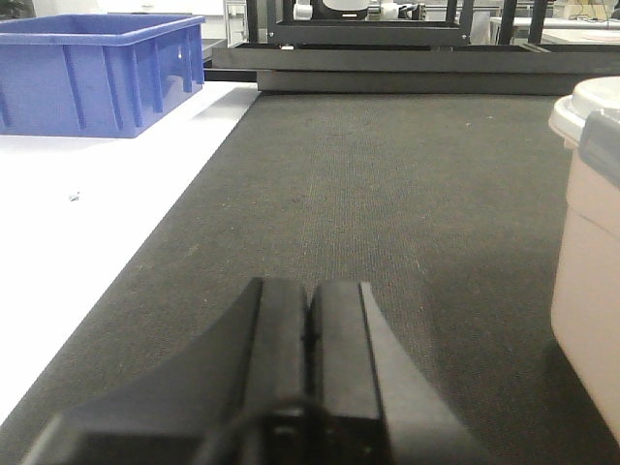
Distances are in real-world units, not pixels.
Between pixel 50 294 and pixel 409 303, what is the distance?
26.6 cm

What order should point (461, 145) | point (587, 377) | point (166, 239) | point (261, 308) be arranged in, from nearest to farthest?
point (261, 308) < point (587, 377) < point (166, 239) < point (461, 145)

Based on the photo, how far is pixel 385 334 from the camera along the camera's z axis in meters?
0.092

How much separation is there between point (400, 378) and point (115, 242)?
404mm

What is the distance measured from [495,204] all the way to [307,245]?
212 millimetres

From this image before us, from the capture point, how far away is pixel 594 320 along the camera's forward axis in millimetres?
243

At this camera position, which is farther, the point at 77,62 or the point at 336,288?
the point at 77,62

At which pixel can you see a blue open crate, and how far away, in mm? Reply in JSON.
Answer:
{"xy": [97, 74], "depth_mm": 726}

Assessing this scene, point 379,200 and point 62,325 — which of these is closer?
point 62,325

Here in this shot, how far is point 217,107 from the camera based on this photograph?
90.2cm

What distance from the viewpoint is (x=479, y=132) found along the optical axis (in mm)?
734

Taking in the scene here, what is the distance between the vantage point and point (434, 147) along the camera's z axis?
2.201 ft

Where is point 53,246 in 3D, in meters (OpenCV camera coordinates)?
(-0.221, 0.032, 0.438)

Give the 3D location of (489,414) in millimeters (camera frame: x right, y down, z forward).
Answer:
(102, 108, 258)

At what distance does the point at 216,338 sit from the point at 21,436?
0.223 metres

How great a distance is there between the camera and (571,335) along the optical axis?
0.272 metres

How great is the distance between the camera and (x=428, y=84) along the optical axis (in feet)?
3.107

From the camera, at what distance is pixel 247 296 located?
0.102 m
